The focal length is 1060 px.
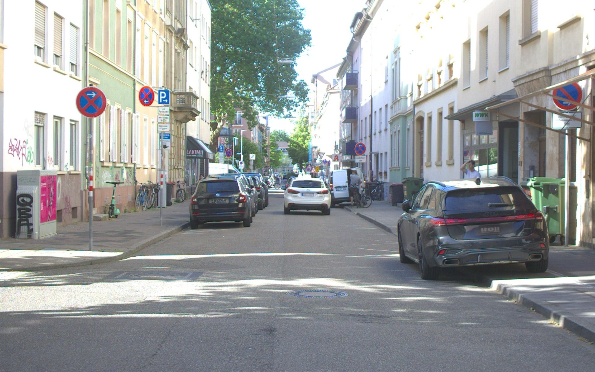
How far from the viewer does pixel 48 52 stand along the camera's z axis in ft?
86.2

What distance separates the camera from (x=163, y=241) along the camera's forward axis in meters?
23.8

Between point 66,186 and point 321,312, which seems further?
point 66,186

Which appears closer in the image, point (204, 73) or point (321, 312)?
point (321, 312)

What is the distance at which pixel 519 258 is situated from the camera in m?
14.8

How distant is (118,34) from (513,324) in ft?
86.4

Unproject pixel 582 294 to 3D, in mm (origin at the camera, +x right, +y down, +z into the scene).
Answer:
(3499, 1365, 12933)

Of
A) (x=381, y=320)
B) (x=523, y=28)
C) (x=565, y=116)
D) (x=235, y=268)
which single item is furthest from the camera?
(x=523, y=28)

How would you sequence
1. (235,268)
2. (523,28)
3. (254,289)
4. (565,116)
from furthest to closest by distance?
1. (523,28)
2. (565,116)
3. (235,268)
4. (254,289)

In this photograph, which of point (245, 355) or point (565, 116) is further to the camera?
point (565, 116)

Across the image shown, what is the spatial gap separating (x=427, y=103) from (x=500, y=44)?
16726mm

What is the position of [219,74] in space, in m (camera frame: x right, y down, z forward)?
(-5.66, -7.93, 79.08)

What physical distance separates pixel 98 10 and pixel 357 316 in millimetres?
21887

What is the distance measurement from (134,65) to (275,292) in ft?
86.6

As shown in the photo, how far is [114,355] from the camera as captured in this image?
881 cm

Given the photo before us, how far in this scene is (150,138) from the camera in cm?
4276

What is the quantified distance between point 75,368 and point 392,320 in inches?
158

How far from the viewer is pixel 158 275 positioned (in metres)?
14.9

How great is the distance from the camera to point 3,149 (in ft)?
73.5

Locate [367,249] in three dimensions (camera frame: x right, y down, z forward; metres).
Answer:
(1.45, 1.35, 21.35)

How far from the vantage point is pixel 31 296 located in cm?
1264

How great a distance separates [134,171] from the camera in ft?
127

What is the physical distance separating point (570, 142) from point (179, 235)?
986 cm
